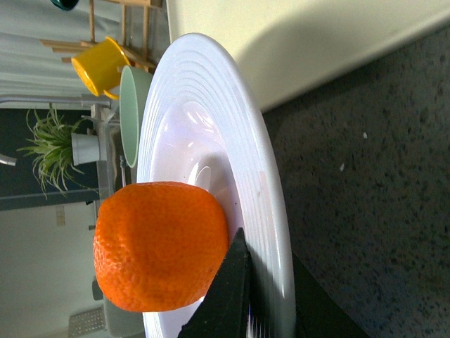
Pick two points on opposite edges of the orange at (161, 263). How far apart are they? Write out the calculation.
Real span ≈ 6.2 cm
Edges: (161, 182), (161, 310)
Apparent span = 310 − 182 = 128 px
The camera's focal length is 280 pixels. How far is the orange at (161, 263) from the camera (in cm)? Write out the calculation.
Distance = focal length × real span ÷ apparent span = 280 × 6.2 ÷ 128 = 13.6 cm
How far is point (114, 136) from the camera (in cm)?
114.9
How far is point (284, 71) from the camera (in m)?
0.168
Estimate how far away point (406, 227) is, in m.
0.121
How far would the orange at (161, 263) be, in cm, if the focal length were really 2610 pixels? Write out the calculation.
Distance = focal length × real span ÷ apparent span = 2610 × 6.2 ÷ 128 = 126.4 cm
